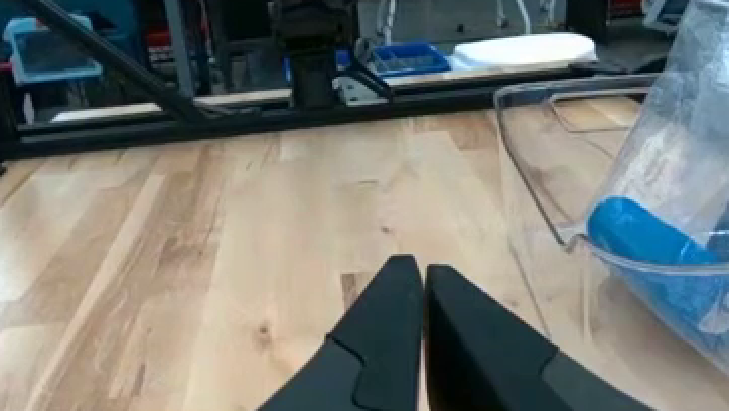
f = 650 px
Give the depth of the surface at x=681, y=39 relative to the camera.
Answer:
41.1 cm
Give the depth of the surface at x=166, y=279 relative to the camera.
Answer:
46.7 cm
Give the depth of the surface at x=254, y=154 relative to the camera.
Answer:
68.1 cm
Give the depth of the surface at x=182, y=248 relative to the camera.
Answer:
50.6 cm
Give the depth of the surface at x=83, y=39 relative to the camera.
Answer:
68.2 cm
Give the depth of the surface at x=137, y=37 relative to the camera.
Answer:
245.2 cm
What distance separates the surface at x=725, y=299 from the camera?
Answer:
31.8 cm
